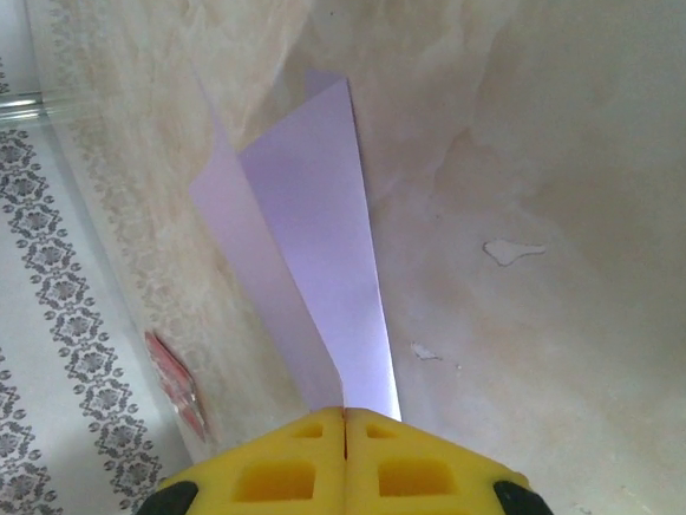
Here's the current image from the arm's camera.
Q: From the camera, how far is the counter seen at (553, 145)?
A: Approximately 0.095 m.
Q: What depth would a depth sensor at the camera report for the lavender sheet seen at (305, 228)?
A: 0.168 m.
Q: In this picture, how far from the camera is point (44, 467)?
A: It's about 0.628 m away.
Q: Relative to the camera, is point (620, 21) farther off than point (287, 84)? Reply YES or NO.
A: NO
Q: Estimate how far from the lens point (221, 89) is.
A: It's roughly 0.207 m from the lens.
